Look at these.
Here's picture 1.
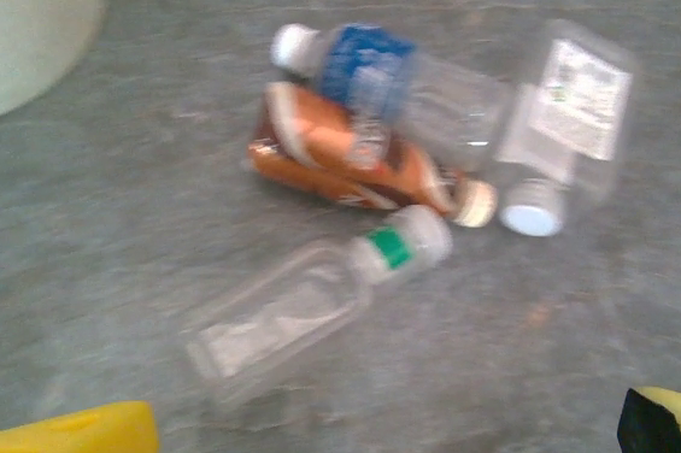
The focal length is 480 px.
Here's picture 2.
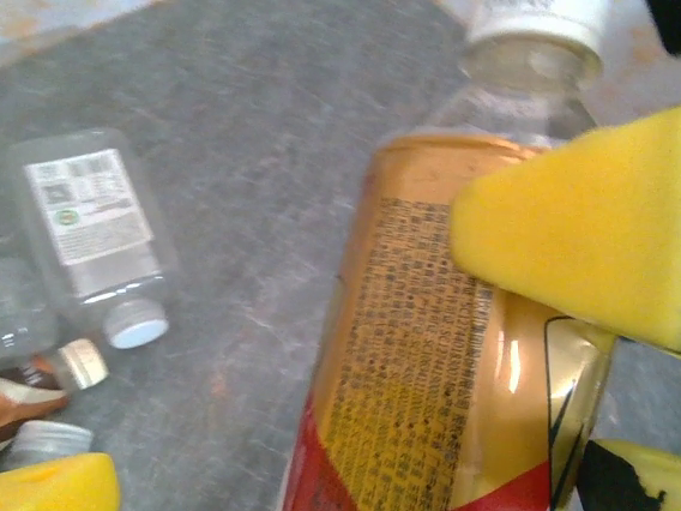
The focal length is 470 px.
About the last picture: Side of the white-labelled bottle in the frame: left.
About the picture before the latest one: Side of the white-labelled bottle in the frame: right.
